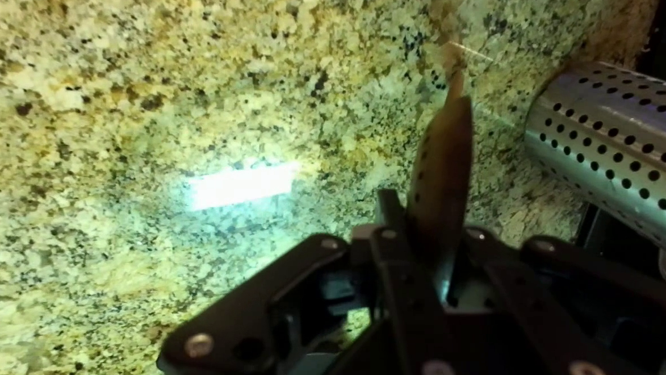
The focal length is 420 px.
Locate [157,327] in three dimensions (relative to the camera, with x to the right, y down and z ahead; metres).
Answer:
(-0.169, 0.135, 0.403)

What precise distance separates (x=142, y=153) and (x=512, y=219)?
39.7cm

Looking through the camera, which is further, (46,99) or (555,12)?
(555,12)

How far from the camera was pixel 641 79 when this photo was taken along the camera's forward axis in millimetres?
348

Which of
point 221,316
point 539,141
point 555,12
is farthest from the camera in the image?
point 539,141

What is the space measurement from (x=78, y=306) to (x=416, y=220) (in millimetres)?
351

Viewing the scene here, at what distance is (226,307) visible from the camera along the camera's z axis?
0.088 m

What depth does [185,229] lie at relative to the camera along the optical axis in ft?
1.183

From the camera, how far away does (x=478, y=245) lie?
5.09 inches

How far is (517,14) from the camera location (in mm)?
355

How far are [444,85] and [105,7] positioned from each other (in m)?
0.265

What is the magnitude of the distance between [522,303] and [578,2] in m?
0.380

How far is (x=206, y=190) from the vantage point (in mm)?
349

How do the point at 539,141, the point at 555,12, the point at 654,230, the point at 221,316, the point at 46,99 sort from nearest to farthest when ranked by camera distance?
the point at 221,316
the point at 46,99
the point at 654,230
the point at 555,12
the point at 539,141

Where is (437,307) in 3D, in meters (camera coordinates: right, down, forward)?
(0.020, 0.023, 0.078)

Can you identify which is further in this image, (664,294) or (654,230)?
(654,230)

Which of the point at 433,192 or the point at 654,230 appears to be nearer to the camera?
the point at 433,192

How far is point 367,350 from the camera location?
8.0 cm

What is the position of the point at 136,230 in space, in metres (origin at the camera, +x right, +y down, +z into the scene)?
(-0.163, 0.036, 0.347)

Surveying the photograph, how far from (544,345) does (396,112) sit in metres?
0.304

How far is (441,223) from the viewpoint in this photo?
0.129m

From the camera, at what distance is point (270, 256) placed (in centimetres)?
40.3

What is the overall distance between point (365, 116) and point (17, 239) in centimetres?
29.1
